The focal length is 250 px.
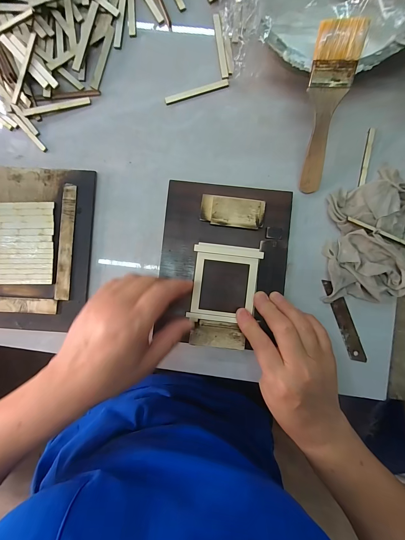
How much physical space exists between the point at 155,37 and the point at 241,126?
0.156 meters

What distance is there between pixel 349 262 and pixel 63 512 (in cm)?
34.3

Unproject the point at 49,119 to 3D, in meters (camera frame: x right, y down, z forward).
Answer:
(-0.191, -0.189, 0.316)

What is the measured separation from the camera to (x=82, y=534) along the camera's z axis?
0.166 metres

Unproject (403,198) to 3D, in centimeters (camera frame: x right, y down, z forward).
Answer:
(22.7, -8.1, 28.5)

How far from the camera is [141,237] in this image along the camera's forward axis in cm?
31.0

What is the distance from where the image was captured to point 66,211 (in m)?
0.306

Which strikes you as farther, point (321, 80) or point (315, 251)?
point (315, 251)

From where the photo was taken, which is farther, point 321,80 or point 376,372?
point 376,372

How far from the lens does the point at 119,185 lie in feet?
1.021

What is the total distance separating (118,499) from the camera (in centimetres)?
19.4

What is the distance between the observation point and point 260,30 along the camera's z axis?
247mm

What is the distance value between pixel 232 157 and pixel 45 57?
0.252 meters

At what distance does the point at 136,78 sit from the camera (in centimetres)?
31.5

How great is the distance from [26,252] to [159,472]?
27.6cm

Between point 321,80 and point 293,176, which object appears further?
point 293,176

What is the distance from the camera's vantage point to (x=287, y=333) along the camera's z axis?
0.249 metres

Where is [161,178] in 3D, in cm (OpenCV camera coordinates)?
(-5.0, -11.1, 30.7)

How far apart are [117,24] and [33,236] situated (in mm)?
281

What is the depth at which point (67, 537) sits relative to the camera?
0.536 ft

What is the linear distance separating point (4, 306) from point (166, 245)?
8.15 inches
